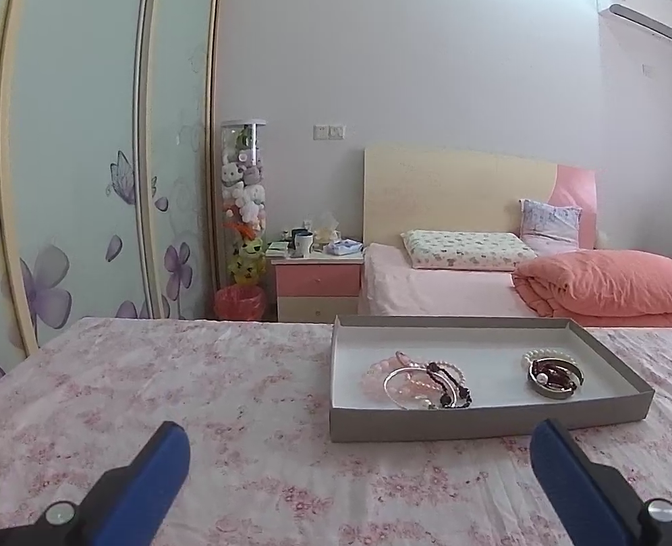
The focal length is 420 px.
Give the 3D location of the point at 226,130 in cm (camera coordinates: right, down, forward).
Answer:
(-59.4, -77.4, 209.9)

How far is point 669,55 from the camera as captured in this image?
6.555ft

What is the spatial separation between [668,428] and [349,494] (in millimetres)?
330

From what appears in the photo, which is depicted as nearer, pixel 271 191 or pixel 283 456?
pixel 283 456

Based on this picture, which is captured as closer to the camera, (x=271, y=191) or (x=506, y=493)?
(x=506, y=493)

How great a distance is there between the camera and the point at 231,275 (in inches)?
90.37

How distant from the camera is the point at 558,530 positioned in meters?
0.210

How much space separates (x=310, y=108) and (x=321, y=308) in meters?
1.120

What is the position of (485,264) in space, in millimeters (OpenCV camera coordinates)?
(710, -50, 1891)

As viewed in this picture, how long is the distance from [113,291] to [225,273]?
110.2 cm

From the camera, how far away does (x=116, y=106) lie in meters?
1.242

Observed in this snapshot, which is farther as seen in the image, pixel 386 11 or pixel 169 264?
pixel 386 11

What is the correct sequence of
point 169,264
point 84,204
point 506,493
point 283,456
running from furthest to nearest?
1. point 169,264
2. point 84,204
3. point 283,456
4. point 506,493

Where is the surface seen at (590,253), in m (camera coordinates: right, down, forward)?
(0.970, -0.095, 1.374)

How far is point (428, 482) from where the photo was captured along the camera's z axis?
0.900 feet

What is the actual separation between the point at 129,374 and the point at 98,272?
0.970m

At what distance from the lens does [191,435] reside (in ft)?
1.064

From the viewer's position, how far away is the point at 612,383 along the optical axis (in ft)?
1.244

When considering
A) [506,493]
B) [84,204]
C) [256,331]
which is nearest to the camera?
[506,493]

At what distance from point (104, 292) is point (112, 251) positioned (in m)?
0.151

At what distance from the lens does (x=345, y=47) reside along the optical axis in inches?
83.63

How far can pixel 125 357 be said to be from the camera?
462 mm

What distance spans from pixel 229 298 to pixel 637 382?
76.00 inches
